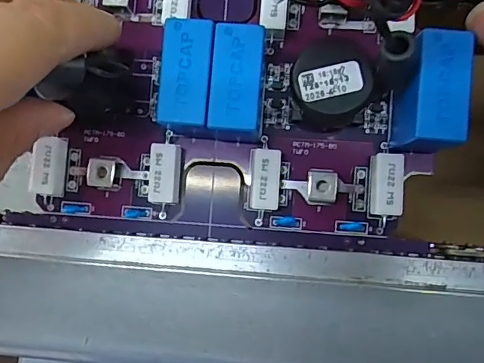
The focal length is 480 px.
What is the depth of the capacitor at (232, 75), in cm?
17.0
